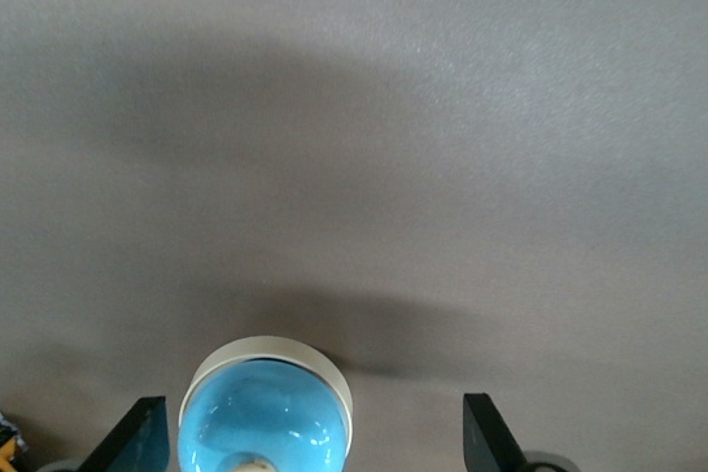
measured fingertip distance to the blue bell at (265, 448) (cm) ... 2.0
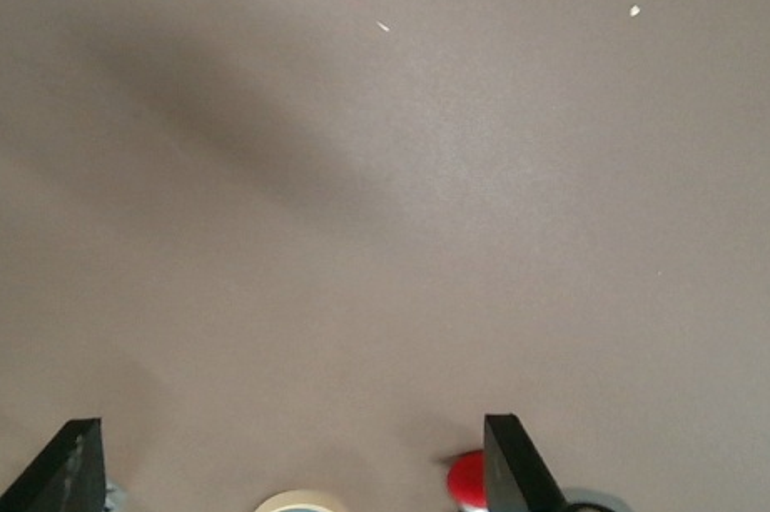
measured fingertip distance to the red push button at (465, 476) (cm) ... 22.9
